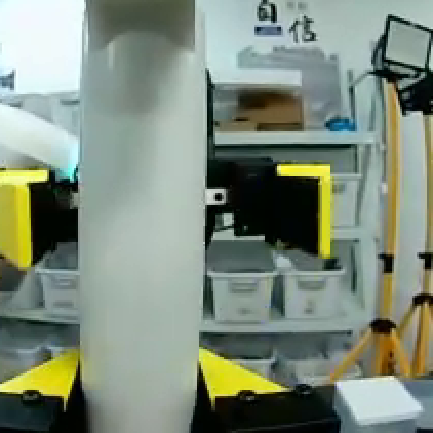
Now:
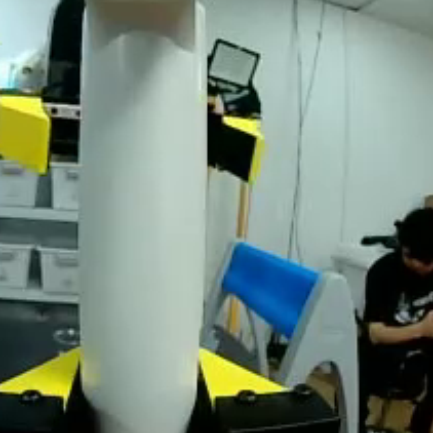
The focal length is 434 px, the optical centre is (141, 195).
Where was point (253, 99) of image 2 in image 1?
[430, 83]
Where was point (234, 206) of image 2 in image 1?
[423, 209]
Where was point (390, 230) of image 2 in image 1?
out of view
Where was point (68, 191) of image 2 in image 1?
hidden
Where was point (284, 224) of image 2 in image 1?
out of view
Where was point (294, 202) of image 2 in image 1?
out of view
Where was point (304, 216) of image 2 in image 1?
out of view
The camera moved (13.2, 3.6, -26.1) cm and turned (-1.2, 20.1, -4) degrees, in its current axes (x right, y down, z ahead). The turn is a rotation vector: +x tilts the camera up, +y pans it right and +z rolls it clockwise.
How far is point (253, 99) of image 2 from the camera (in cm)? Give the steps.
In image 1: (430, 83)
Lens distortion: too large to triangulate
Depth by eye ≈ 227.1 cm
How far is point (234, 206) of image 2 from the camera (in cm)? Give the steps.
In image 1: (423, 209)
Lens distortion: too large to triangulate
Depth by eye ≈ 272.9 cm
